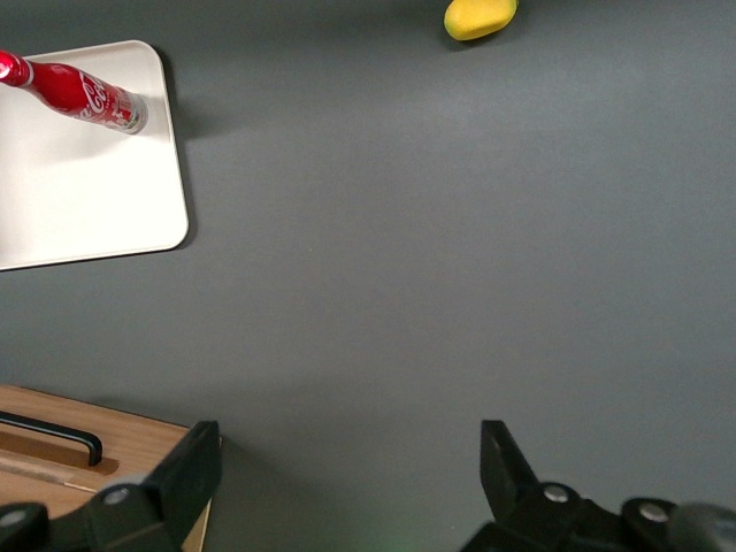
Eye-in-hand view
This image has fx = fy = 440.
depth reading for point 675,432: 589 millimeters
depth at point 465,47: 542 millimeters
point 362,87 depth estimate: 553 millimeters
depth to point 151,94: 565 millimeters
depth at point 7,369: 623 millimeters
